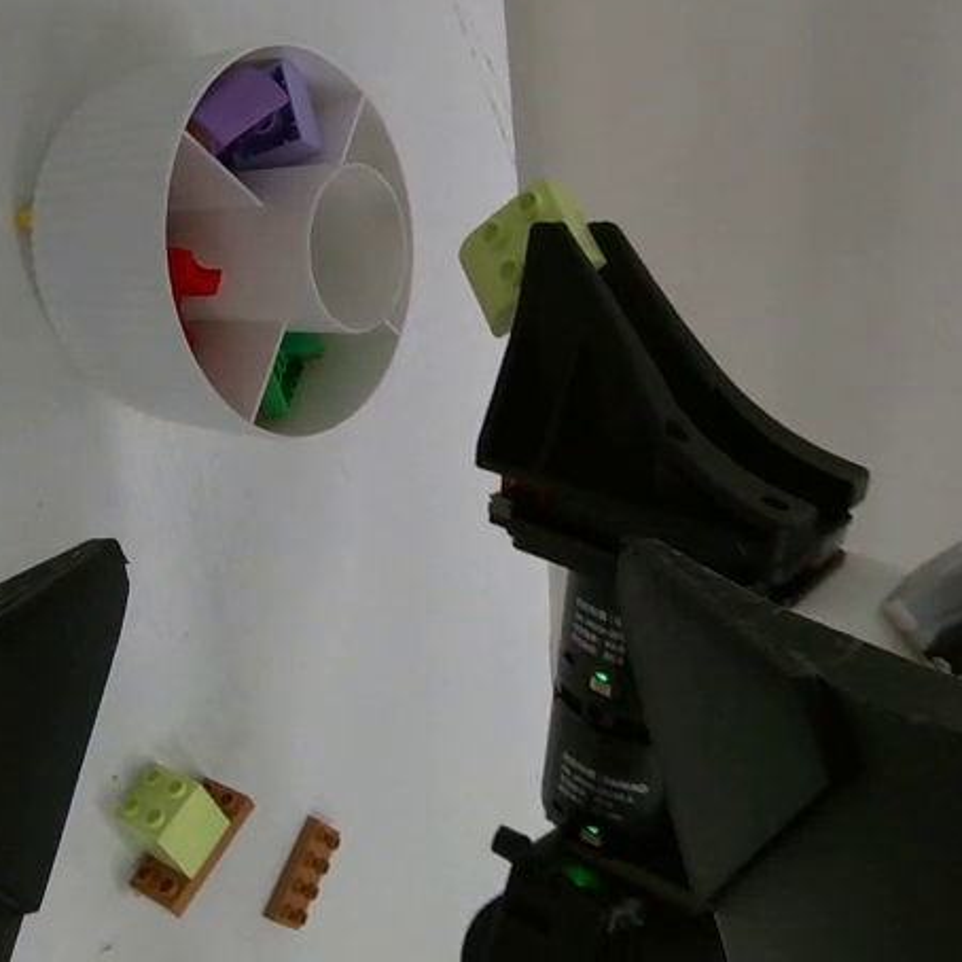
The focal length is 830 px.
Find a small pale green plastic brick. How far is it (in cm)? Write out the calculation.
Pixel: (168, 808)
Edge pixels: (129, 788), (215, 846)
Size in pixels = √((215 − 129)² + (846 − 788)²) = 104 px
Real size ≈ 5.1 cm
Distance = focal length × real size ÷ size in pixels = 830 × 5.1 ÷ 104 = 40.7 cm
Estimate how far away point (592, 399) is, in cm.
24.9
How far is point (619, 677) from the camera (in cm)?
25.6
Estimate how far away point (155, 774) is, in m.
0.40
